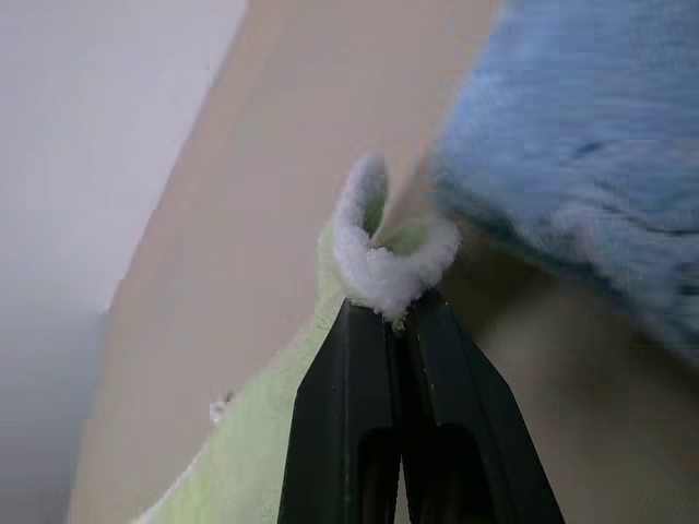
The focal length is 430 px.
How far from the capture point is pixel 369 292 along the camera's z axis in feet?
0.247

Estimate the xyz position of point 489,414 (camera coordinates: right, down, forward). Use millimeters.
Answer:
(21, 22, 62)

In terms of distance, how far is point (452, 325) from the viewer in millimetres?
71

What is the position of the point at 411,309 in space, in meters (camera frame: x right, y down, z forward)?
(0.011, 0.008, 0.074)

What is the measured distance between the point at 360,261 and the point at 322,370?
22 millimetres

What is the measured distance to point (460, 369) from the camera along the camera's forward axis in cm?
6.5

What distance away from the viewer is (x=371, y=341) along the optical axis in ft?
0.225

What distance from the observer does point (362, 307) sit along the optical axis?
0.243 feet

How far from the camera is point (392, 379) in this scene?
0.066 m

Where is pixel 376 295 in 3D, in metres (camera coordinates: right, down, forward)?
(0.005, 0.006, 0.074)

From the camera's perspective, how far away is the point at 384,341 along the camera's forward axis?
6.9 centimetres

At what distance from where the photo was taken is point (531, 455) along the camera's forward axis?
0.193 ft

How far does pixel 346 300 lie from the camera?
0.076m
